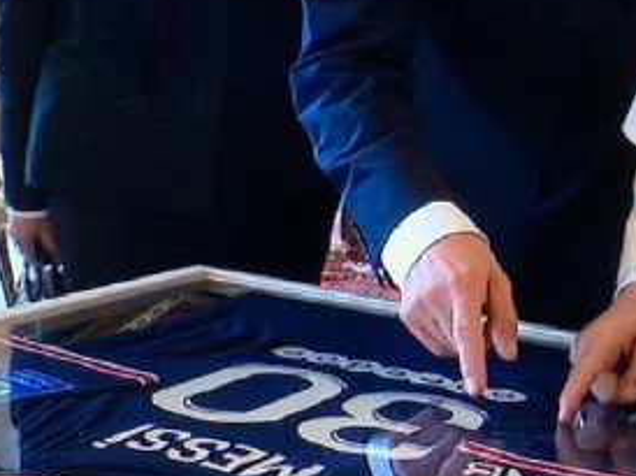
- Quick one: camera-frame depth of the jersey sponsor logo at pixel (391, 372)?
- about 1.31 metres
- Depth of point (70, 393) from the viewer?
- about 1.25 metres
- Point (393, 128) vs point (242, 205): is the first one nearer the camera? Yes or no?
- yes
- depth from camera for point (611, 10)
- about 1.57 metres
